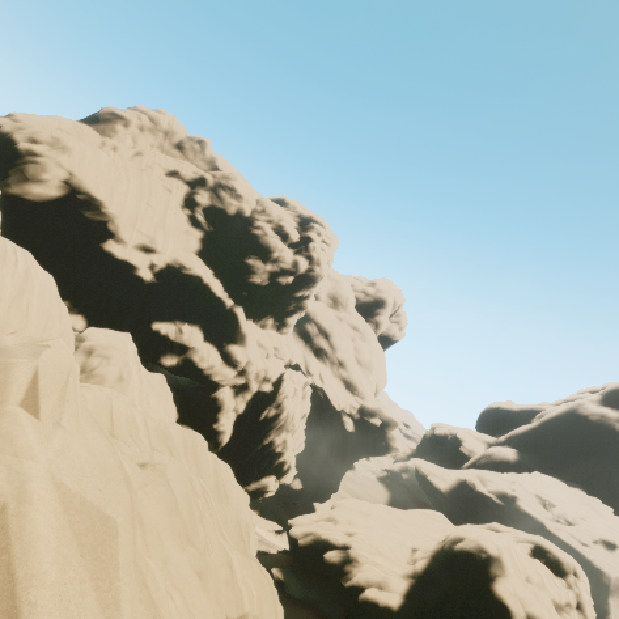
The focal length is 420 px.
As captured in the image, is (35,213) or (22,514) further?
(35,213)

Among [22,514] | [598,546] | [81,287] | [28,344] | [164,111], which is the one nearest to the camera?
[22,514]

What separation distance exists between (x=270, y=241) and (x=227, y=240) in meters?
5.46

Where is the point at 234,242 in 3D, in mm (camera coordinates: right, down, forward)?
(-8874, -7892, 49474)

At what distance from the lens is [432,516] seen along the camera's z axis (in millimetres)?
44382

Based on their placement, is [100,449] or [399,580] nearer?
[100,449]

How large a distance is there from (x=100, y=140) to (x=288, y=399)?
111 ft

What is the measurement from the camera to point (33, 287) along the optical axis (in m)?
18.6

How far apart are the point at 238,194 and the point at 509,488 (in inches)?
2359

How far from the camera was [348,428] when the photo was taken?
63944 millimetres

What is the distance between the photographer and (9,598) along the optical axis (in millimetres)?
2096

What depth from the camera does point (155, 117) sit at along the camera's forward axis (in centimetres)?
4948

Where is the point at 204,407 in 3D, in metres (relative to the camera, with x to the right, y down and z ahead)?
(-10.22, 9.55, 40.47)

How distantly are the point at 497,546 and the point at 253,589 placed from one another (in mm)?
22015

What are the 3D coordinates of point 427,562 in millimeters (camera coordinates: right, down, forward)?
(8839, 19022, 31546)

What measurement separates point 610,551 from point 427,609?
44422mm

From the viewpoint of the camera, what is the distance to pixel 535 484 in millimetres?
69835

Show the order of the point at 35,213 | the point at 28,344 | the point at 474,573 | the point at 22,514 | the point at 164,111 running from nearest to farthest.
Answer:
the point at 22,514 → the point at 28,344 → the point at 474,573 → the point at 35,213 → the point at 164,111

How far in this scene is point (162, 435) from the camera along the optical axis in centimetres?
1726

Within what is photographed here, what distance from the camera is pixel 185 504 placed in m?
9.93

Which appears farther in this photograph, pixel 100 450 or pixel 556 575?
pixel 556 575

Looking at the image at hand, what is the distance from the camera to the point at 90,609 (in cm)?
228

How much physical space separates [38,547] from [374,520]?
44.3 m
